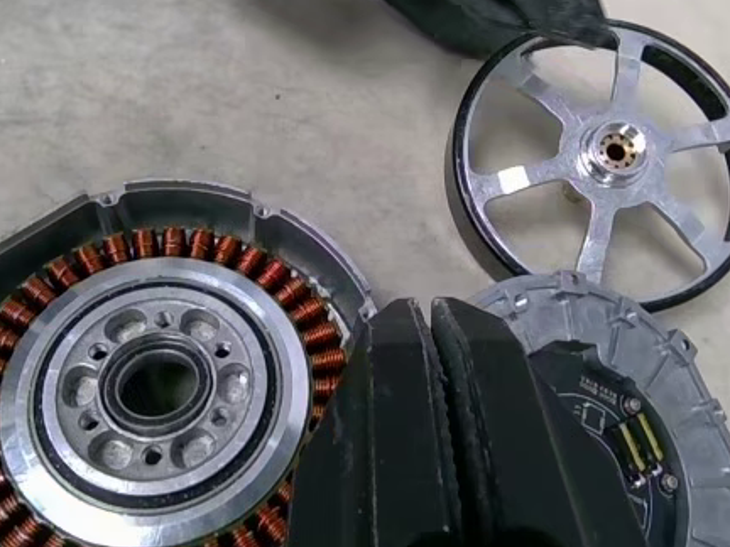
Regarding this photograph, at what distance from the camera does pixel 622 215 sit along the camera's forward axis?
0.609 ft

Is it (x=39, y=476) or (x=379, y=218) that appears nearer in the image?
(x=39, y=476)

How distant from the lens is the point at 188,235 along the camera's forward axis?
0.480 feet

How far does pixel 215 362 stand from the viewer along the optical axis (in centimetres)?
12.7

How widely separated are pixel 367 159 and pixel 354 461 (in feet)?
0.428

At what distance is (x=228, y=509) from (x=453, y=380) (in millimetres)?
61

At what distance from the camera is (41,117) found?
0.174 m

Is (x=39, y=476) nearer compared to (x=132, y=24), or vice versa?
(x=39, y=476)

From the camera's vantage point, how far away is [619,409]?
14.7cm

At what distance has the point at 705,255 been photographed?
166 millimetres

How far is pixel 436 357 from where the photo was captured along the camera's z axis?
8.0 cm

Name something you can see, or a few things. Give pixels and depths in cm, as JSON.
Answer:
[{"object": "lid", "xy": [656, 417], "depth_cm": 14.7}]

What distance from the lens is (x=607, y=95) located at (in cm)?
21.1

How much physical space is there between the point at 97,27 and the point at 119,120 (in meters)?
0.036

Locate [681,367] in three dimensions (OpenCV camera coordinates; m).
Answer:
(0.071, 0.021, 0.154)

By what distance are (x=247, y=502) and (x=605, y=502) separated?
72 millimetres

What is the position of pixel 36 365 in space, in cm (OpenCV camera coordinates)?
(-6.1, 1.7, 12.2)
